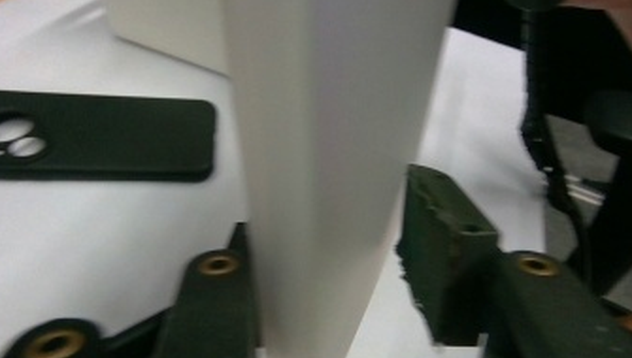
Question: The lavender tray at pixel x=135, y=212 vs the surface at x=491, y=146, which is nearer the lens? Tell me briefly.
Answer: This photo doesn't show any lavender tray.

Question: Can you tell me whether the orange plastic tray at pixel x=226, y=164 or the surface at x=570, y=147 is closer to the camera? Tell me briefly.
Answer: I'd need a view that shows the orange plastic tray, and this one doesn't.

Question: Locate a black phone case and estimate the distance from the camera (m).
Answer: x=76, y=136, 0.268 m

